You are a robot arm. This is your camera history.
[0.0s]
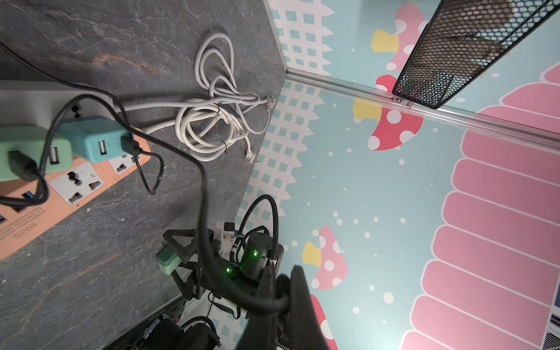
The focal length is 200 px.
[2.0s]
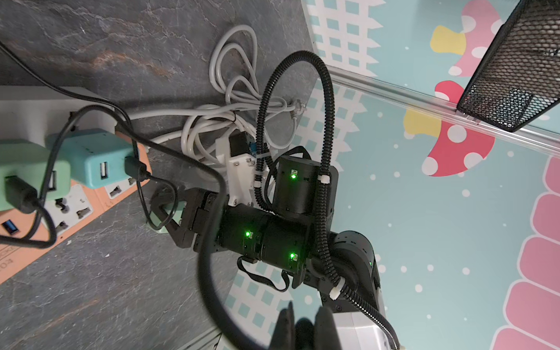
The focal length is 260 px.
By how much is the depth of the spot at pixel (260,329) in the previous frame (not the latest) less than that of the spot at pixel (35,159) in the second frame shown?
10.8 centimeters.

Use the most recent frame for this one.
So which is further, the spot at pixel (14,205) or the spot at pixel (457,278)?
The spot at pixel (457,278).

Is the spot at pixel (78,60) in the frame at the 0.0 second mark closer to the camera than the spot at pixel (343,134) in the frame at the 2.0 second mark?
Yes.

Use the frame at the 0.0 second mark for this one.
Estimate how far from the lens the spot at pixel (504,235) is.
57.1 centimeters.

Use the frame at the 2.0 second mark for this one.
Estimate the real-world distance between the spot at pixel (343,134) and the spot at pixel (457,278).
45.4 centimeters.

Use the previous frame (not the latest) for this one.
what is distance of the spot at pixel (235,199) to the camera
65.0 centimeters.

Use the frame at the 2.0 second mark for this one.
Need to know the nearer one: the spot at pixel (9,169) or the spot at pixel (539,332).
The spot at pixel (9,169).

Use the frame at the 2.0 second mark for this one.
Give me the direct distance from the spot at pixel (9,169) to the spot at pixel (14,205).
2.0 centimeters.

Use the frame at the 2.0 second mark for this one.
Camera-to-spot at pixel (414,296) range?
62.0 centimeters.

